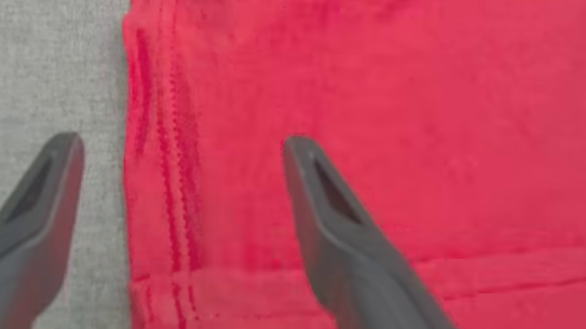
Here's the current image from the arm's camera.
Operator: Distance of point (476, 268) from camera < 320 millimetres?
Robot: Yes
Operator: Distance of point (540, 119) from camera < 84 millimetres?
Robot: No
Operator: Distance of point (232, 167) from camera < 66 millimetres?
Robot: No
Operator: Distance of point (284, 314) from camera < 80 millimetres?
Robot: No
